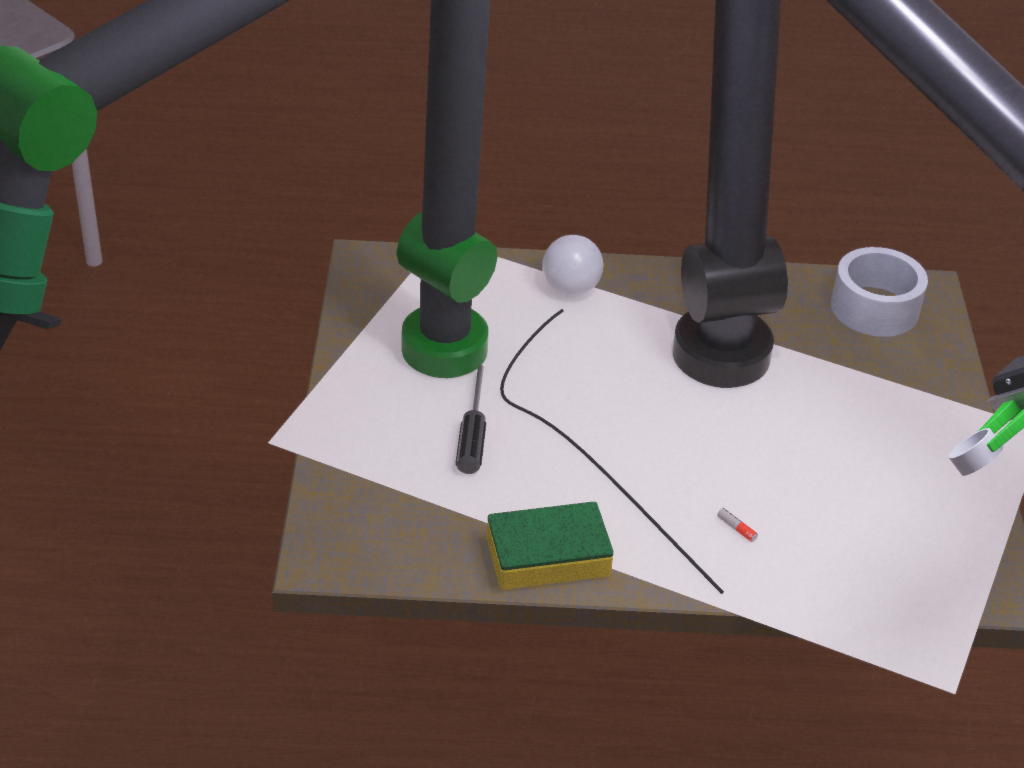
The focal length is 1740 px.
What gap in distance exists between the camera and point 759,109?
1.662 m

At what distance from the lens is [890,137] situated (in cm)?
354.7

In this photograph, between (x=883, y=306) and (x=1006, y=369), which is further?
(x=883, y=306)

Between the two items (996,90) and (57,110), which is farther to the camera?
(996,90)

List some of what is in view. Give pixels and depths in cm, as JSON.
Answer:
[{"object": "sponge", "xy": [549, 545], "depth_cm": 158.9}]

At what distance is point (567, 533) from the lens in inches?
63.04

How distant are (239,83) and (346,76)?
22.2 cm

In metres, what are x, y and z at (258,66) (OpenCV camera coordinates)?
(-0.531, -0.665, 3.644)

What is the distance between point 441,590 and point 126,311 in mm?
1594

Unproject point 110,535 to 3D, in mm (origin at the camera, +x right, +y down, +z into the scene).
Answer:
(-607, 229, 2631)

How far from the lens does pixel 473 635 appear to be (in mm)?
2516

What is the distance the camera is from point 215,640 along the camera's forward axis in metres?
2.488

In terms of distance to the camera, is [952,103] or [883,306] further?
[883,306]

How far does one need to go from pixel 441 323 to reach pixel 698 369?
271 millimetres

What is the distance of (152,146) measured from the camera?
11.177ft

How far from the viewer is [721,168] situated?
5.564 feet

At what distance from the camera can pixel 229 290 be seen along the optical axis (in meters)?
3.083

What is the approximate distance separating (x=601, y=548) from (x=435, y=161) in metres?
0.399
